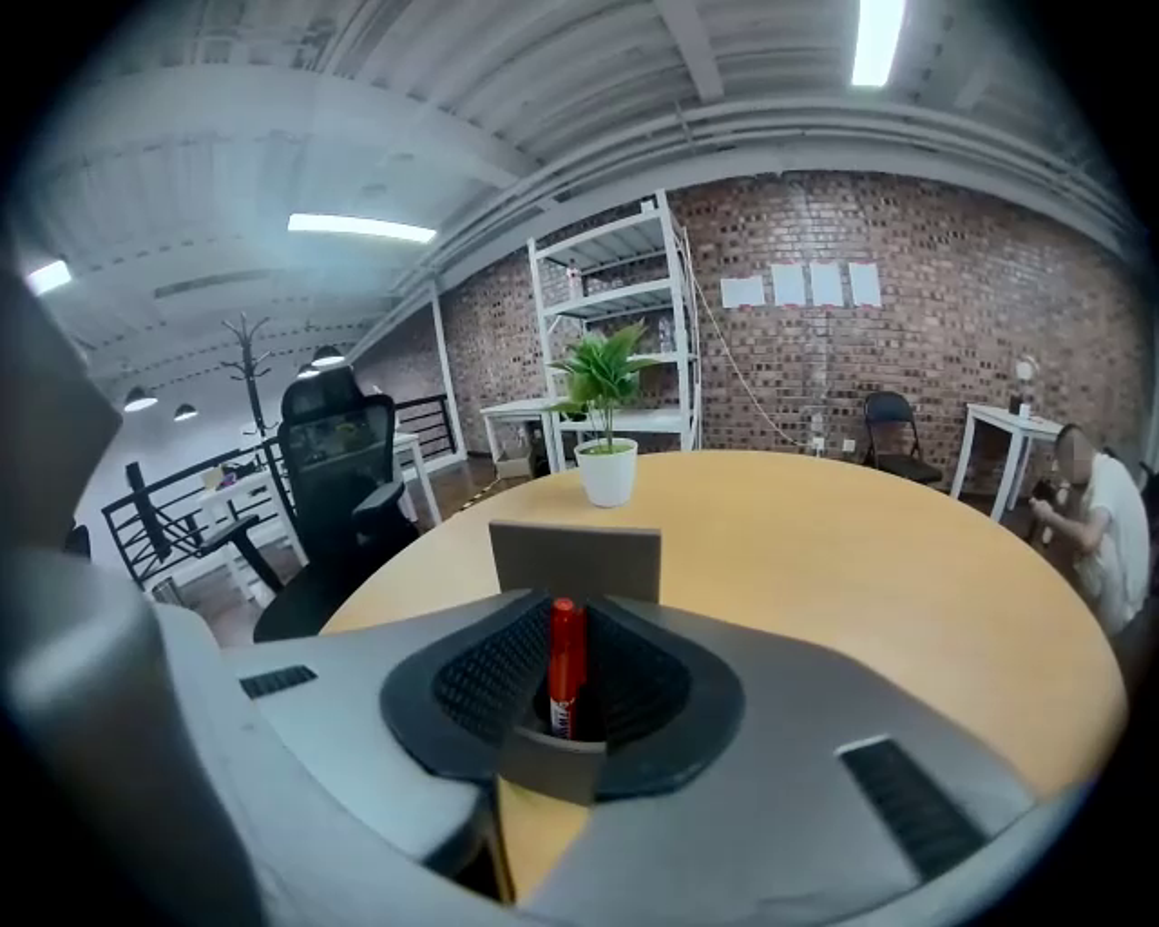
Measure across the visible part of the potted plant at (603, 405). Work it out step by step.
Actual size ≈ 26.8 cm
Opposite edges: (603, 337), (603, 506)
Apparent size = 506 − 337 = 169 px
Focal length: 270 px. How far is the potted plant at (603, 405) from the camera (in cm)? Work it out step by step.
Distance = focal length × actual size / apparent size = 270 × 26.8 / 169 = 42.8 cm
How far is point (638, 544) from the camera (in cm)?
10.6
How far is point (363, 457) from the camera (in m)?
0.841
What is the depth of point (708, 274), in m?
1.609
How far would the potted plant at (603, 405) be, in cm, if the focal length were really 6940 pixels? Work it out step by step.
Distance = focal length × actual size / apparent size = 6940 × 26.8 / 169 = 1100.5 cm
